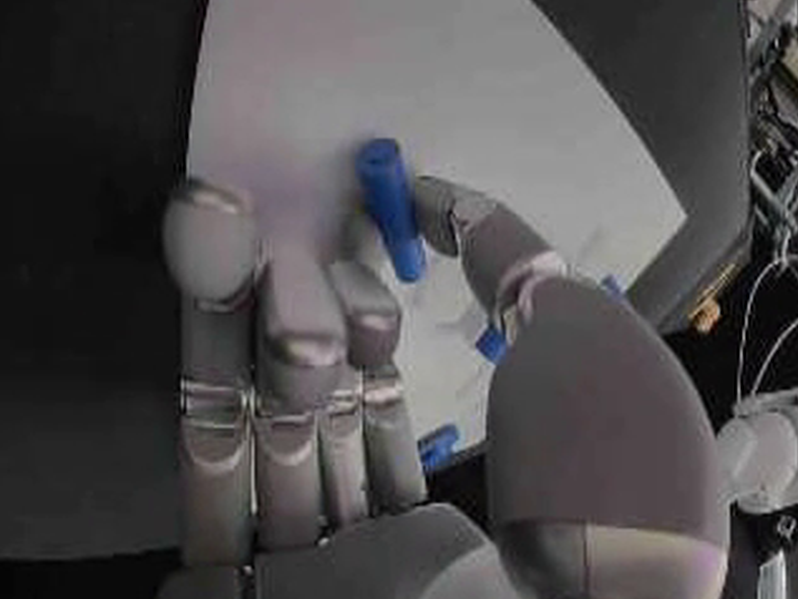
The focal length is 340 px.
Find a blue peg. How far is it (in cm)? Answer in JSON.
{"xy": [393, 205], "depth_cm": 11.5}
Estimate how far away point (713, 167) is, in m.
0.241
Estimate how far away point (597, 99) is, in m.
0.131
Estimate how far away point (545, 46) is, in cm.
10.4
